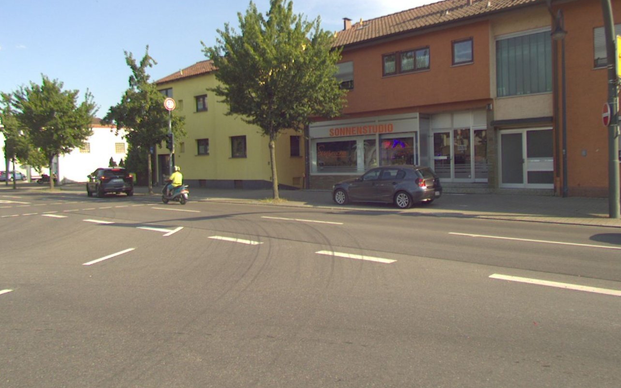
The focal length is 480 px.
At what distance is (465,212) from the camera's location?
1539 centimetres

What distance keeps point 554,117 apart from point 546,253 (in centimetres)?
1063

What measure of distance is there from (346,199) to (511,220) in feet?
19.8

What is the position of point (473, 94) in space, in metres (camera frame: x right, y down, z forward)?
(6.39, -3.82, 18.87)

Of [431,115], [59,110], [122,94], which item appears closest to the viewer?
[431,115]

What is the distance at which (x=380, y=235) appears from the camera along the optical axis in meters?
11.0

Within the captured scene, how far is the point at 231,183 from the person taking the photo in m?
28.9

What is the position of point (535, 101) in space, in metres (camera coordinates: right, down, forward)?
(8.29, -3.32, 17.80)

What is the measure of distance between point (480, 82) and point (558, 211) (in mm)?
6197

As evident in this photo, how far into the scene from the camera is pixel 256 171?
27512mm

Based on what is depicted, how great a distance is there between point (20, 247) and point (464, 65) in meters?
16.3

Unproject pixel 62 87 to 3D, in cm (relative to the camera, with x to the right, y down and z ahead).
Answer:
(-1813, -755, 3471)

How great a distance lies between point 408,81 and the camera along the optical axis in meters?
20.7

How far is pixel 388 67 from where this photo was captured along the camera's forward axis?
21484 millimetres

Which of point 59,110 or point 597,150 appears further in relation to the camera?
point 59,110

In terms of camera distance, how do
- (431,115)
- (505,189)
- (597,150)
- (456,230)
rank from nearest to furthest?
(456,230), (597,150), (505,189), (431,115)

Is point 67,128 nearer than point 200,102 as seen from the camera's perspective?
No

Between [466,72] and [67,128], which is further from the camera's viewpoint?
[67,128]

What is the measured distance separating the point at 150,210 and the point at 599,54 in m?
17.0

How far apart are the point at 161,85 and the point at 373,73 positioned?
55.0 ft

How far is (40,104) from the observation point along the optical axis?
34.6m

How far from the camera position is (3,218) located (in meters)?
16.1

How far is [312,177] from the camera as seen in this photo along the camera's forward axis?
82.2 feet
